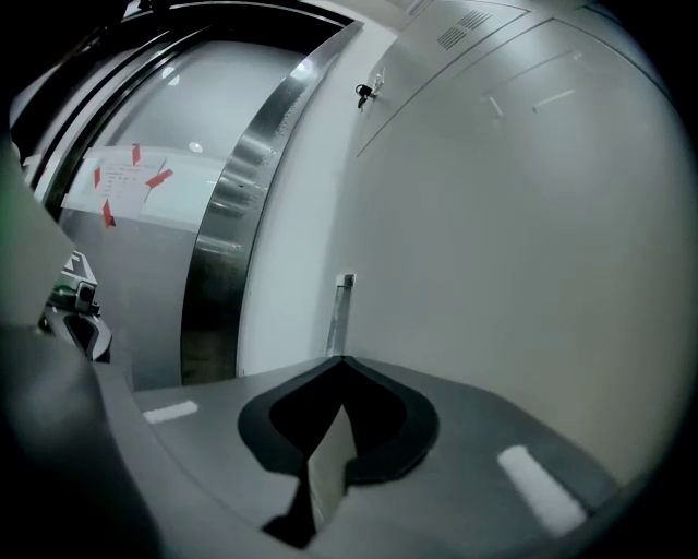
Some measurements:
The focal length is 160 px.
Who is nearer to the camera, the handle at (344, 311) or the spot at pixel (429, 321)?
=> The spot at pixel (429, 321).
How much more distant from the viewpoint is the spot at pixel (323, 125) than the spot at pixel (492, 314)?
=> 0.196 metres.
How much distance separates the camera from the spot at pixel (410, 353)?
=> 0.095 metres.
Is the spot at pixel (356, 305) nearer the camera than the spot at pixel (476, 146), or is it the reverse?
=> The spot at pixel (476, 146).
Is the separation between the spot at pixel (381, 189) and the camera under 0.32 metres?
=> Yep.
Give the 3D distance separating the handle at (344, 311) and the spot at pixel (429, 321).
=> 0.078 metres.
